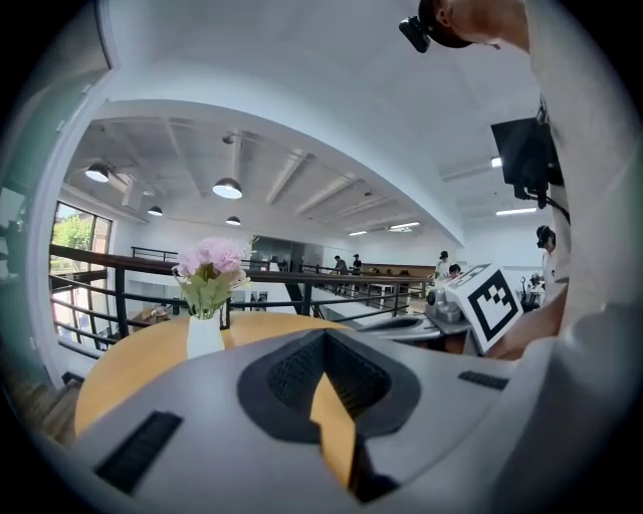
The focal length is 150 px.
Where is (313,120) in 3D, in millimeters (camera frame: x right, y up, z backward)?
(-64, 1180, -1042)

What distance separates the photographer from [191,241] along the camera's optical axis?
4.358 metres

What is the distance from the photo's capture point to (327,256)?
19.484 feet

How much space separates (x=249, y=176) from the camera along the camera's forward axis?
12.675 ft

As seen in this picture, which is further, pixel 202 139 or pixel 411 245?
pixel 411 245

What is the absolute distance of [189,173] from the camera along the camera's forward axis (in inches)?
119.12

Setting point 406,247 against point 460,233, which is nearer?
point 460,233

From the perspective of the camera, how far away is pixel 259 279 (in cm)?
92.8

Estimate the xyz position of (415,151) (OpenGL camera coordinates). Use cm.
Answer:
(163.4, 185.2, -205.9)

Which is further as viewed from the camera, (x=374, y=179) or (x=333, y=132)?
(x=374, y=179)

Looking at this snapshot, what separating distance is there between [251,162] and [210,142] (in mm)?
1117

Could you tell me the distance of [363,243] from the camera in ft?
20.420

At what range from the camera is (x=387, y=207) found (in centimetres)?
460.6

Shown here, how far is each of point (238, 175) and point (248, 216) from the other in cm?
197.1

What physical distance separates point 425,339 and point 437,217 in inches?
123.14

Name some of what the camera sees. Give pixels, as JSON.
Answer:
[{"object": "flowers", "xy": [210, 258]}]

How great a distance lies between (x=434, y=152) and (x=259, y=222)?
5.767 metres

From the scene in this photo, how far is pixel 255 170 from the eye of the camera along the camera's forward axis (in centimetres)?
361.3
